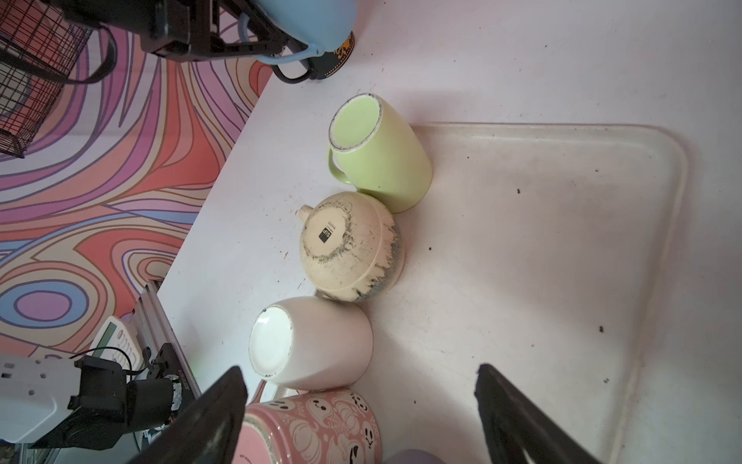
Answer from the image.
Left/right direction to push the tray at (562, 241) to the pale blue mug at (309, 19): left.
the on-screen vertical direction for getting the pale blue mug at (309, 19) to the tray at (562, 241) is down
